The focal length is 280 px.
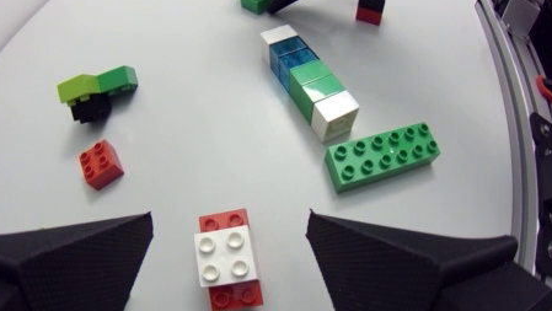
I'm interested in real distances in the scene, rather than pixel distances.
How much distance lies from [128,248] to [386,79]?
26.6 cm

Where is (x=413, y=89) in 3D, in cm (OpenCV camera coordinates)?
(14.3, -6.5, 25.7)

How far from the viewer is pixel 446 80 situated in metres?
0.26

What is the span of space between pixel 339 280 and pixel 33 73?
0.47 metres

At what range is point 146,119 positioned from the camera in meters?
0.24

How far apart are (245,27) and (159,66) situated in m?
0.11

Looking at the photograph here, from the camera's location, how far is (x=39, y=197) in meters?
0.20

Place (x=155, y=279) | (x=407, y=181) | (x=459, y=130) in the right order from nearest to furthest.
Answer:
1. (x=155, y=279)
2. (x=407, y=181)
3. (x=459, y=130)

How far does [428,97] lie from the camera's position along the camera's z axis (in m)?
0.25

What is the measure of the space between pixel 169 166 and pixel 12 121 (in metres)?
0.27

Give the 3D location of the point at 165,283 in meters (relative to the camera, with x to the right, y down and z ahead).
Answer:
(-0.077, 0.095, 0.178)

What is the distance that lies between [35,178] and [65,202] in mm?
62

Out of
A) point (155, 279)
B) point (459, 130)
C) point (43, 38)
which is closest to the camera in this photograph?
point (155, 279)

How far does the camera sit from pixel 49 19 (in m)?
0.37

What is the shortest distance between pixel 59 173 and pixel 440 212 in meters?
0.35

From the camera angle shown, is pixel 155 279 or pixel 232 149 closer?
pixel 155 279

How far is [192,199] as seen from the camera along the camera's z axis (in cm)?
20.8

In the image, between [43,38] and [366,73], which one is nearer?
[366,73]

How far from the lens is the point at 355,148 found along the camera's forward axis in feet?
0.66

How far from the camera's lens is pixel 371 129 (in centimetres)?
23.5

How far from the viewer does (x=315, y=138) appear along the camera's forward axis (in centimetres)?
23.2

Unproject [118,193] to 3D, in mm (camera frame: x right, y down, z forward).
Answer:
(-132, 34, 209)

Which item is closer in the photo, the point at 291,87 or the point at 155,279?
the point at 155,279
